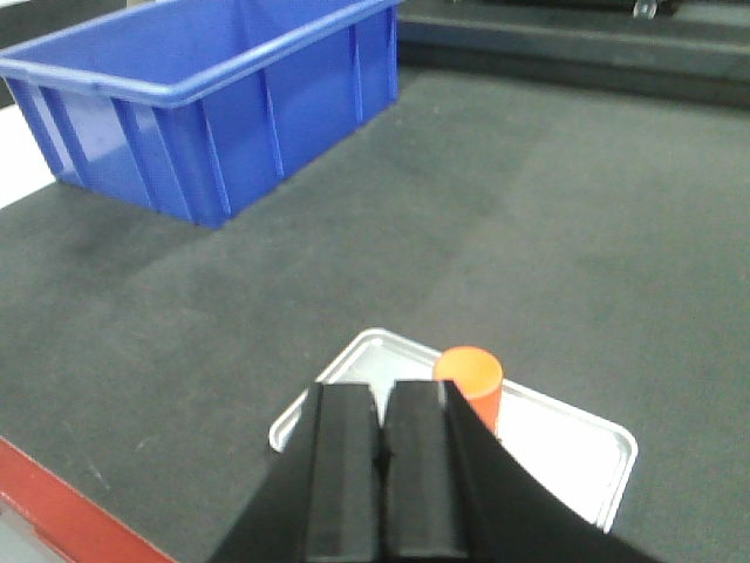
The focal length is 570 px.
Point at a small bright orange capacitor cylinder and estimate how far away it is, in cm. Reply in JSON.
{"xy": [475, 370], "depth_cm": 37.9}
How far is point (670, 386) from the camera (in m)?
0.46
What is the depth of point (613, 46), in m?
0.87
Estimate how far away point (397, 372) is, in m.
0.49
